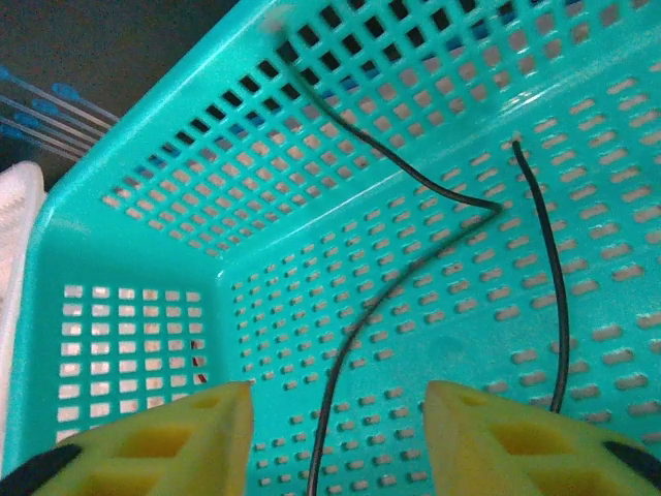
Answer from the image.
What's the along-axis gap between the gripper tips and the white basket at (x=22, y=181)? Reply in plain English. Answer: About 7.1 inches along the axis.
How far to the side of the end effector does the white basket at (x=22, y=181) lie? Reply in plain English. Answer: Looks like 7.9 inches to the left.
How far from the tips of my gripper is the teal basket at (x=214, y=247)? Reply in plain English. Answer: Distance is 7.2 inches.
